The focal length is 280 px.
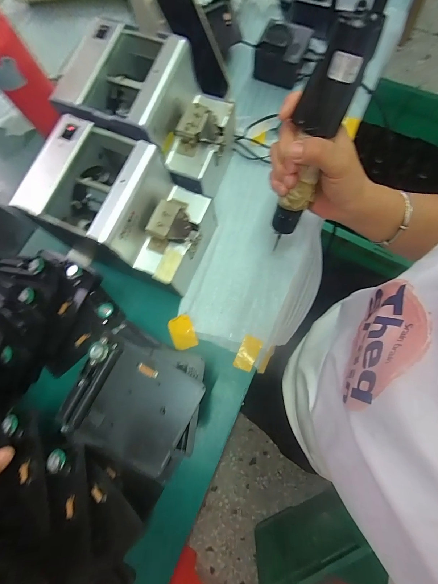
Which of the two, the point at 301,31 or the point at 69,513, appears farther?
the point at 301,31

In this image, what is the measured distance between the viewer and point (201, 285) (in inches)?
16.60

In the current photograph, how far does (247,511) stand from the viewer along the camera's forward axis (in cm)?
96.3

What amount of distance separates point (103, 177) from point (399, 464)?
0.44 m

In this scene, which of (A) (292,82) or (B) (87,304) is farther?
(A) (292,82)

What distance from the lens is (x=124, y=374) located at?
0.31m

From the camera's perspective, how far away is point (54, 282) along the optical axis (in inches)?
15.50

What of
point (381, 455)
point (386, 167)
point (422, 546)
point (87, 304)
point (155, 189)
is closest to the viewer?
point (422, 546)

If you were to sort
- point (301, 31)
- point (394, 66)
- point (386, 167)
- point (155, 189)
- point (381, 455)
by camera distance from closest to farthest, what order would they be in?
point (381, 455)
point (155, 189)
point (301, 31)
point (386, 167)
point (394, 66)

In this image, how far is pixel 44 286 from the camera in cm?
39.1

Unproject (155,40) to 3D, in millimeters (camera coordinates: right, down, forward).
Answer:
(-75, -297, 359)

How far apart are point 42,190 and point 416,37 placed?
194.3cm

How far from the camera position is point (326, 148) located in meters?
0.27

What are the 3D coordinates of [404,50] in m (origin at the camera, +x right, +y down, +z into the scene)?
(0.857, -1.104, 1.348)

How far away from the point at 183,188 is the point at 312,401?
1.196 feet

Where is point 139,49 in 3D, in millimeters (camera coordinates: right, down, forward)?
(-99, -300, 376)

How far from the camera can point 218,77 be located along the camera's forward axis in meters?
0.49

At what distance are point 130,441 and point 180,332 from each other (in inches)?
6.08

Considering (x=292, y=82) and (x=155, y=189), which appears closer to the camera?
(x=155, y=189)

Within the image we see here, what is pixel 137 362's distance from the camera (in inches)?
12.28

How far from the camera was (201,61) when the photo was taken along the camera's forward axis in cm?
46.2

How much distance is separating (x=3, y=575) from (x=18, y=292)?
30.5 centimetres

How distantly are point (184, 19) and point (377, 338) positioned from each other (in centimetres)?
48.2
